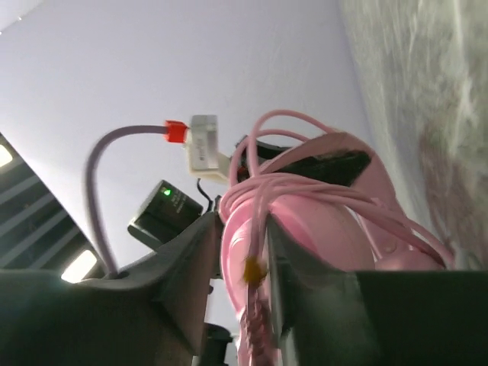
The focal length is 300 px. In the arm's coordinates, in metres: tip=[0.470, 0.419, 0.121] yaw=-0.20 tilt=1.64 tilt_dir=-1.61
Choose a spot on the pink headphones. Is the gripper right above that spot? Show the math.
Pink headphones: at (320, 228)
Spot straight below the gripper: (466, 177)
Error right in the image ≈ 0.023 m (measured parallel to the ground, though from here the point appears left of the landing spot)
Error up in the image ≈ 0.003 m
Image right, in the arm's axes = (cos(yaw), sin(yaw)) = (cos(-0.20), sin(-0.20)) = (0.980, -0.199)
Image up, in the arm's axes = (-sin(yaw), cos(yaw)) = (0.199, 0.980)
Move = error right × image right + error up × image up = 0.023 × (0.980, -0.199) + 0.003 × (0.199, 0.980) = (0.023, -0.002) m
Goal = tip + move = (0.470, 0.419) + (0.023, -0.002) = (0.493, 0.417) m
Length of the move = √(0.023² + (-0.002)²) = 0.023 m
Lined up (within 0.02 m)? 0.023 ≥ 0.02, so no
